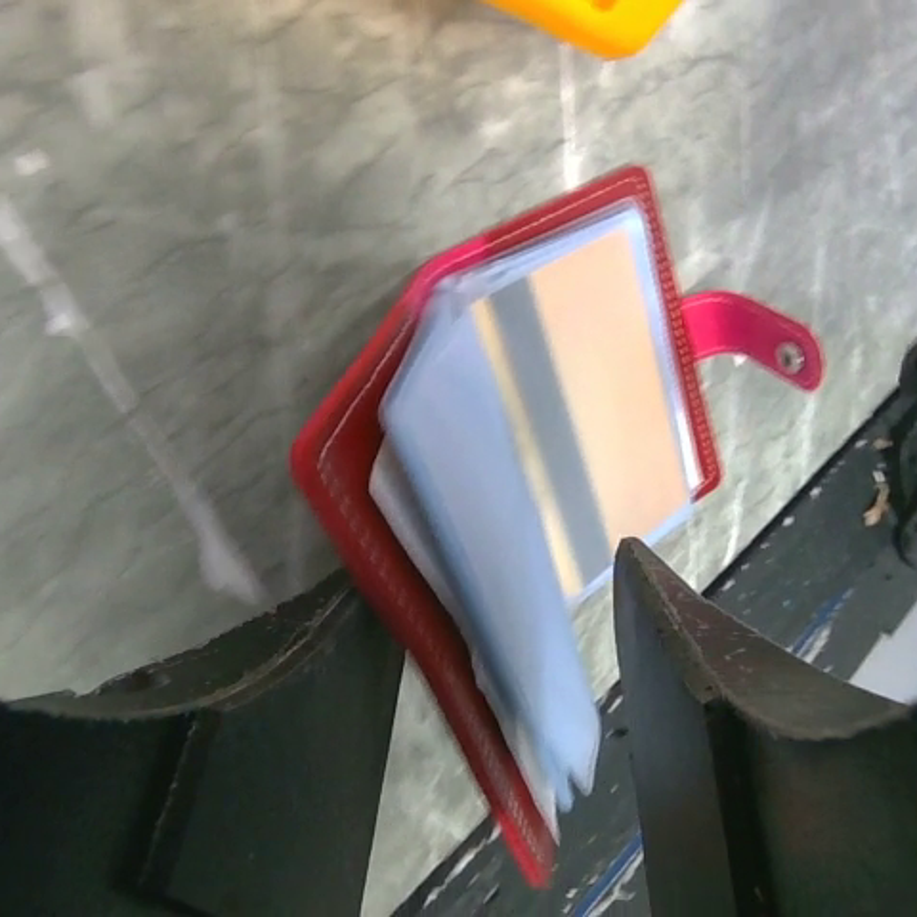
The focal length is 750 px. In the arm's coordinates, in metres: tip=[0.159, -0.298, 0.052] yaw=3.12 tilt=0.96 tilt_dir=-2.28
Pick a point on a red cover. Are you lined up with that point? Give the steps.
Red cover: at (335, 453)
Spot straight below the gripper: (403, 511)
Error right in the image ≈ -0.045 m
Error up in the image ≈ 0.027 m
Image right, in the arm's axes = (cos(yaw), sin(yaw)) = (cos(3.12), sin(3.12)) = (-1.000, 0.022)
Image up, in the arm's axes = (-sin(yaw), cos(yaw)) = (-0.022, -1.000)
Move = error right × image right + error up × image up = -0.045 × (-1.000, 0.022) + 0.027 × (-0.022, -1.000) = (0.044, -0.028) m
Target = tip + move = (0.159, -0.298) + (0.044, -0.028) = (0.203, -0.326) m
Distance to move = √(0.044² + (-0.028)²) = 0.052 m
Lined up (within 0.02 m)? 0.052 ≥ 0.02, so no
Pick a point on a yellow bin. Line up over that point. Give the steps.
Yellow bin: at (606, 27)
Spot straight below the gripper: (403, 511)
Error right in the image ≈ 0.026 m
Error up in the image ≈ 0.103 m
Image right, in the arm's axes = (cos(yaw), sin(yaw)) = (cos(3.12), sin(3.12)) = (-1.000, 0.022)
Image up, in the arm's axes = (-sin(yaw), cos(yaw)) = (-0.022, -1.000)
Move = error right × image right + error up × image up = 0.026 × (-1.000, 0.022) + 0.103 × (-0.022, -1.000) = (-0.028, -0.102) m
Target = tip + move = (0.159, -0.298) + (-0.028, -0.102) = (0.131, -0.400) m
Distance to move = √((-0.028)² + (-0.102)²) = 0.106 m
Already lined up (within 0.02 m)? 0.106 ≥ 0.02, so no
